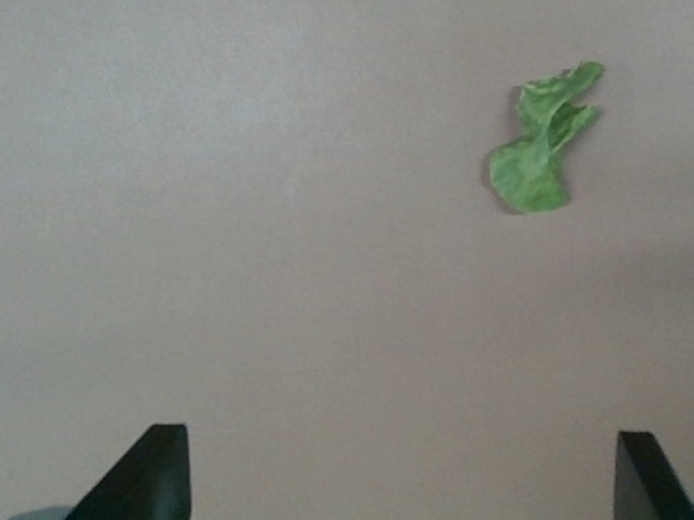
Does the small wrinkled green lettuce leaf at 528,165 appear on the left or right relative to the tool tip?
right
Tool tip moves 0.9 meters along its heading. Still short of the small wrinkled green lettuce leaf at 528,165 afterwards? True or false?
False.
wrist cam says up or down from the gripper's centerline for the small wrinkled green lettuce leaf at 528,165?
up
